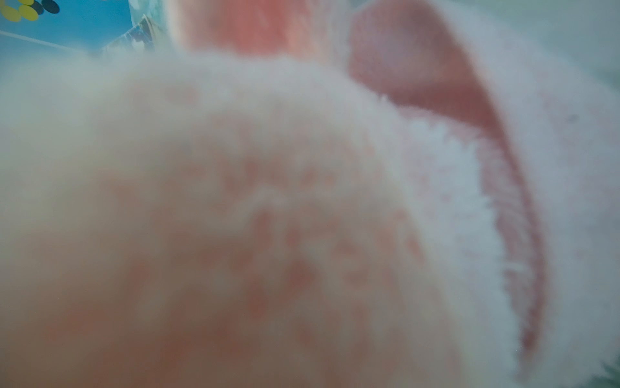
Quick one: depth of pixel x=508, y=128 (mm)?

Pixel x=508, y=128 sits about 57 millimetres away.

